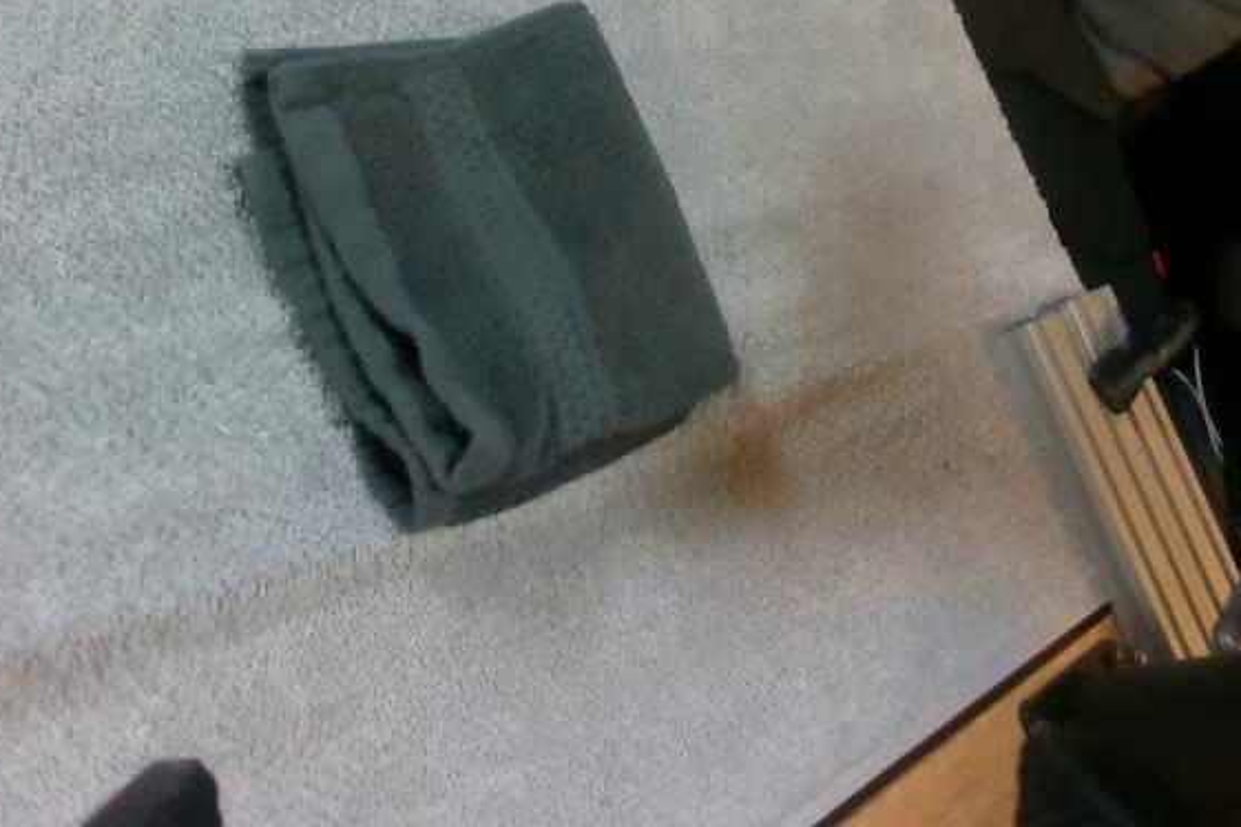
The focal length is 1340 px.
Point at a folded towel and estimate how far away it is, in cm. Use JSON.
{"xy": [489, 253], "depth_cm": 36.1}
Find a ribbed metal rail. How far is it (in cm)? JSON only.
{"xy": [1129, 452], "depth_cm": 51.2}
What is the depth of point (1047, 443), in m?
0.504
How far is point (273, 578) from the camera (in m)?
0.313
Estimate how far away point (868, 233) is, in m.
0.484
